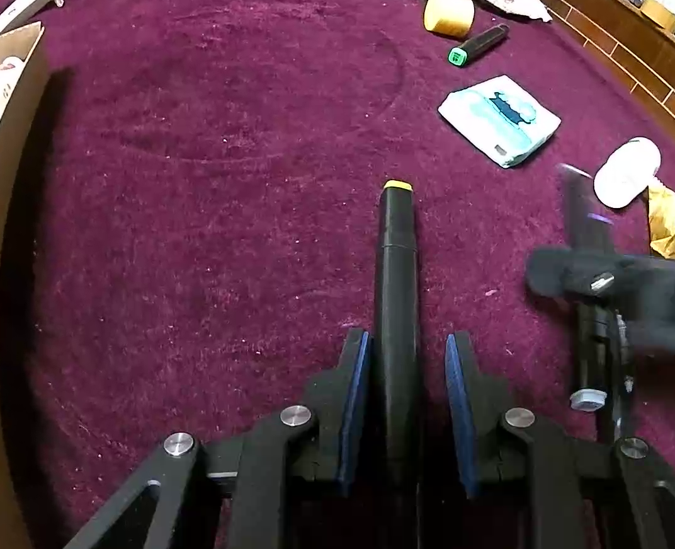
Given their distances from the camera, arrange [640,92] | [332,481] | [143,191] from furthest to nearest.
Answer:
1. [640,92]
2. [143,191]
3. [332,481]

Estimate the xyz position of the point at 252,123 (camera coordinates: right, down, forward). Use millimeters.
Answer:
(-44, -73, 178)

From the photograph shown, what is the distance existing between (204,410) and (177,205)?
8.1cm

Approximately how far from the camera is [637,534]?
3.8 cm

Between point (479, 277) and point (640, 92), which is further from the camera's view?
point (640, 92)

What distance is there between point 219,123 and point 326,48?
110mm

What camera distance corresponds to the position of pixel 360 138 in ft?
0.61

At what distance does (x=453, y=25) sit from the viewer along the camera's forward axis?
267 millimetres

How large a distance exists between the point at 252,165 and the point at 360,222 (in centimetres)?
5.5

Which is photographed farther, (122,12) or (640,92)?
(640,92)

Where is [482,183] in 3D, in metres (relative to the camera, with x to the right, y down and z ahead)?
(0.074, -0.047, 0.184)

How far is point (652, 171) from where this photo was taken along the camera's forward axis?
0.630 feet

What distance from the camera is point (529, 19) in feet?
1.23

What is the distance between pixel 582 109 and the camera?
267 mm

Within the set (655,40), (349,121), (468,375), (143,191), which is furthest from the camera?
(655,40)

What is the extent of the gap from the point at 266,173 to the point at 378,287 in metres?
0.07

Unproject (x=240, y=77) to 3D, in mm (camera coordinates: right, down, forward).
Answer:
(-60, -111, 199)

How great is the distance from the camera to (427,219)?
0.16m

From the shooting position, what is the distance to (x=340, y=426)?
80 mm

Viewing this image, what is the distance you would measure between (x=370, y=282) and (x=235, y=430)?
72 mm

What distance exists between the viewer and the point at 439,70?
0.24 m

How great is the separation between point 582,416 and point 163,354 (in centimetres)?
15.5

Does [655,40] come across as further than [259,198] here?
Yes
